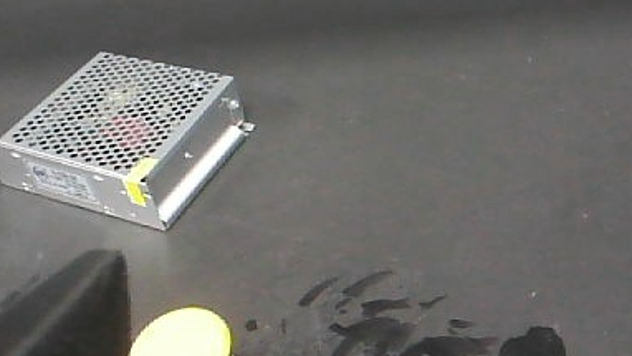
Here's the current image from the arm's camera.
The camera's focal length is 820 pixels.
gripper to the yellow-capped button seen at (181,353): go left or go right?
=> Left
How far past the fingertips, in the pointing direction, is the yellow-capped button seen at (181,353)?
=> Around 15.7 cm
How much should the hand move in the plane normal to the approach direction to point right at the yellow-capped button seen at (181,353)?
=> Left: 7.7 cm and down: 13.0 cm
